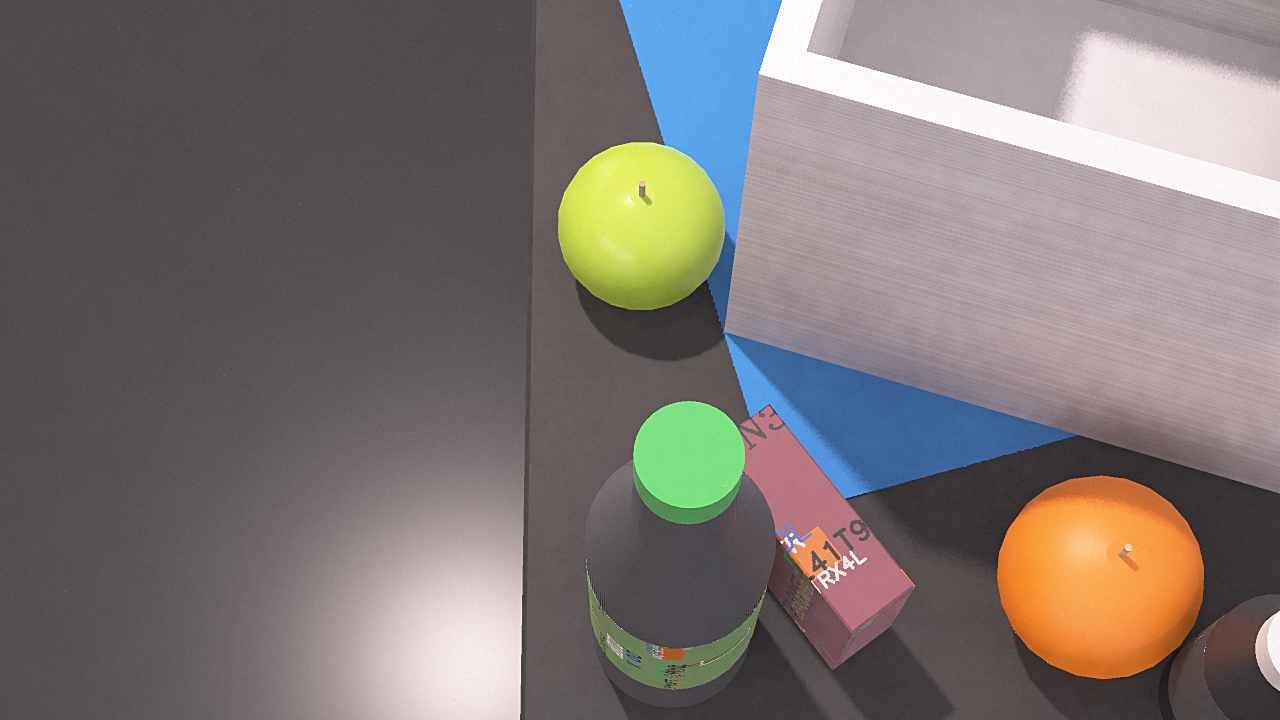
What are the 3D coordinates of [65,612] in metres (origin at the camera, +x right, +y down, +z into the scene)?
(-0.447, 0.196, 1.540)

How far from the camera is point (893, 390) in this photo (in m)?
0.78

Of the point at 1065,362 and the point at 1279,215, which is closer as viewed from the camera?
the point at 1279,215

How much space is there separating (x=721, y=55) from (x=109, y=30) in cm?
101.9

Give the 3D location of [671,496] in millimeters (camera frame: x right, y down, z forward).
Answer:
(8, 36, 528)

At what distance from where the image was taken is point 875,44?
32.60 inches

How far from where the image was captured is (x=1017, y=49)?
0.83 m

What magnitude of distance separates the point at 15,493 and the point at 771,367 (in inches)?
37.99

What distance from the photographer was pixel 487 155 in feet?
5.48

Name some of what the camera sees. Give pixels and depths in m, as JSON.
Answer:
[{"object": "bottle", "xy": [678, 559], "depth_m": 0.578}]

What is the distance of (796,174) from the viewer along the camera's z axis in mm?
636

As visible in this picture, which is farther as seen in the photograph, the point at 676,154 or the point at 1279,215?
the point at 676,154

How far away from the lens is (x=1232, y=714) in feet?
2.21

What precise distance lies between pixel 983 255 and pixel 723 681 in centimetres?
18.8

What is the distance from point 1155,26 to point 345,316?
920mm

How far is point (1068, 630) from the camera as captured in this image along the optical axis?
0.69m

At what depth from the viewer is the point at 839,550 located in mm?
689

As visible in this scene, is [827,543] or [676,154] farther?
[676,154]
